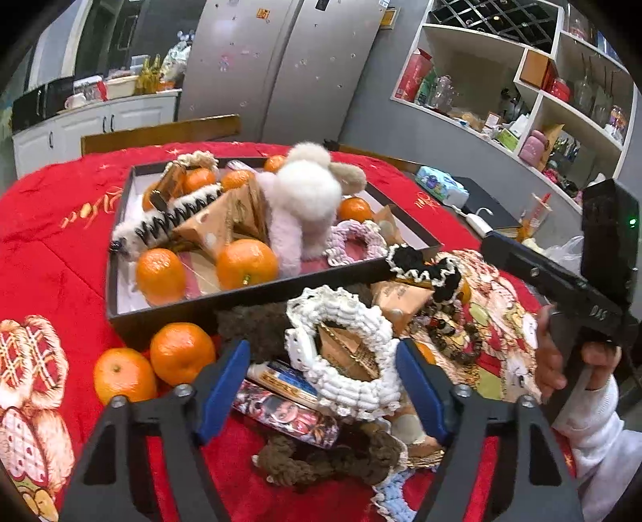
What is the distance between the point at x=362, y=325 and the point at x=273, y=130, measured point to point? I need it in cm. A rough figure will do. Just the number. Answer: 126
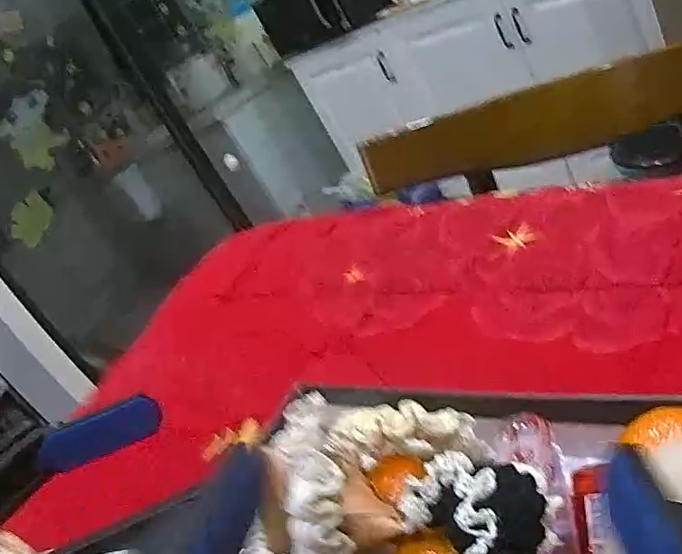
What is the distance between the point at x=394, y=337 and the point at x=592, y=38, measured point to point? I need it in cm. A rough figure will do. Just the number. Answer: 133
